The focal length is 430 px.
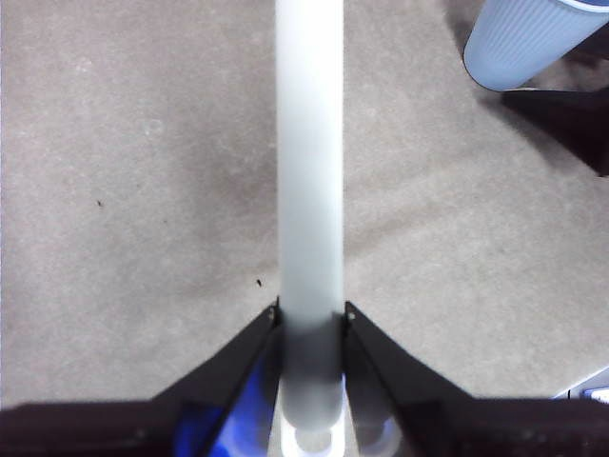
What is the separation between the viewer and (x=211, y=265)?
297 mm

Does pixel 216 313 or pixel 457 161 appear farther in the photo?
pixel 457 161

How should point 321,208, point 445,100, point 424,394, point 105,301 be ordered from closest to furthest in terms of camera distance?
point 424,394, point 321,208, point 105,301, point 445,100

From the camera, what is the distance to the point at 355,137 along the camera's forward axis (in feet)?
1.09

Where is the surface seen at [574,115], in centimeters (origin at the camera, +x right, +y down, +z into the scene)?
(18.2, -7.9, 30.2)

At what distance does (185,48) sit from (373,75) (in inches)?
5.93

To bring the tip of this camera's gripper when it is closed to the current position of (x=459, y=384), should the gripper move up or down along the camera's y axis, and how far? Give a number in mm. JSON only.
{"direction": "down", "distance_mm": 77}

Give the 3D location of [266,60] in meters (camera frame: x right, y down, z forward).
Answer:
(-0.036, -0.134, 0.344)

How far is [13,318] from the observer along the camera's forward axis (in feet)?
0.91

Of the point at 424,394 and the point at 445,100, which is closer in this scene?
the point at 424,394

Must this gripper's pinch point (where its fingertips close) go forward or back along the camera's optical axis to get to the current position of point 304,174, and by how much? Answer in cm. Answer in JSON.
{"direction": "back", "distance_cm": 2.0}

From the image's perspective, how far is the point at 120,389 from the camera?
27.2cm

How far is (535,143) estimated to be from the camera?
0.34m

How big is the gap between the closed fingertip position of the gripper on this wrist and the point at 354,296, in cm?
17.1

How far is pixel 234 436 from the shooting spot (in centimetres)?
8.1

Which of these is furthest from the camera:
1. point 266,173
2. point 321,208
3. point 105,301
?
point 266,173

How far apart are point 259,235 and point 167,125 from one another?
0.11m

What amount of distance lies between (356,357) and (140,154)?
0.866 ft

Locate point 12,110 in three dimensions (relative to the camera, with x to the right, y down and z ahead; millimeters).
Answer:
(-218, -86, 316)

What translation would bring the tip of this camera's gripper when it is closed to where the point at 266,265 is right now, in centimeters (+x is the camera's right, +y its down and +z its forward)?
(-3.1, -0.2, 16.8)

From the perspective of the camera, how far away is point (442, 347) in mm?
296

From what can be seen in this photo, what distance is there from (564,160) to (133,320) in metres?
0.34

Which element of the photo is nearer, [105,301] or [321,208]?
[321,208]

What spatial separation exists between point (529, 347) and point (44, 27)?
1.420 feet

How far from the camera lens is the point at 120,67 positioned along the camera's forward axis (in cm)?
33.2

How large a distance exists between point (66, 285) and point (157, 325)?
0.07 metres

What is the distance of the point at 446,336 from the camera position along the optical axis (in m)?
0.30
